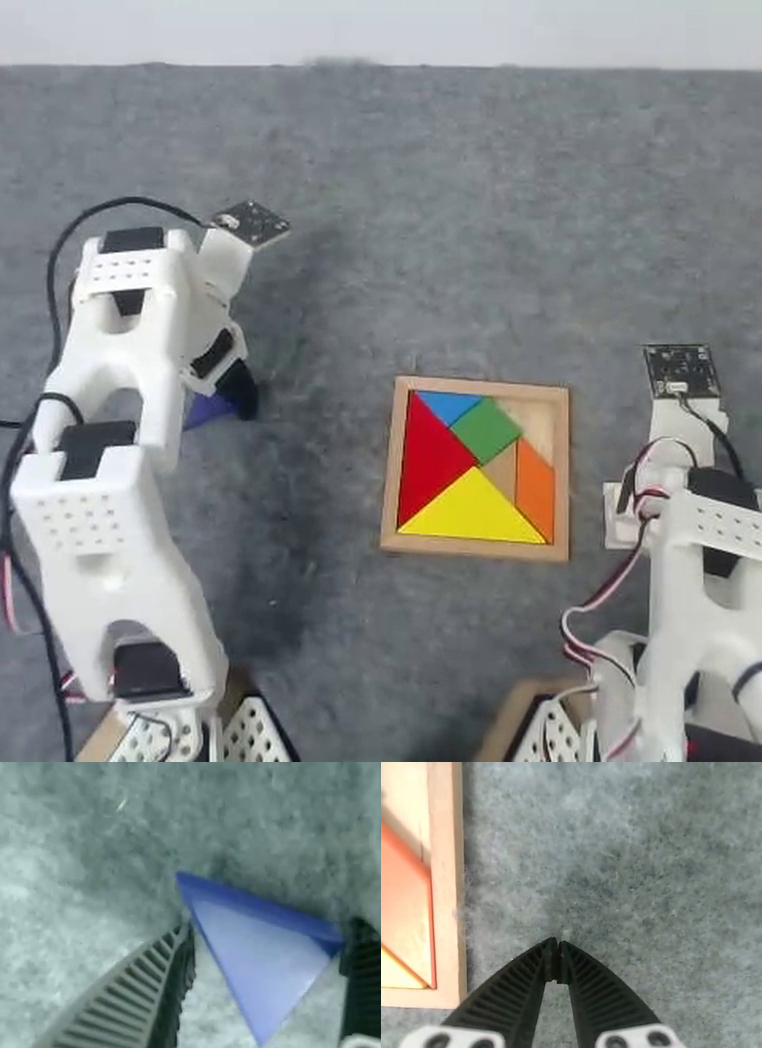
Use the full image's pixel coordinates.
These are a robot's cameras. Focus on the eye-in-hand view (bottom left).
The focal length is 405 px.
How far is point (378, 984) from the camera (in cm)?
9.5
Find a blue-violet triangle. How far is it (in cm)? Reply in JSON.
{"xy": [260, 955], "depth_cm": 11.1}
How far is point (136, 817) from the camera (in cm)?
9.8
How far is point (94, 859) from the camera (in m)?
0.103
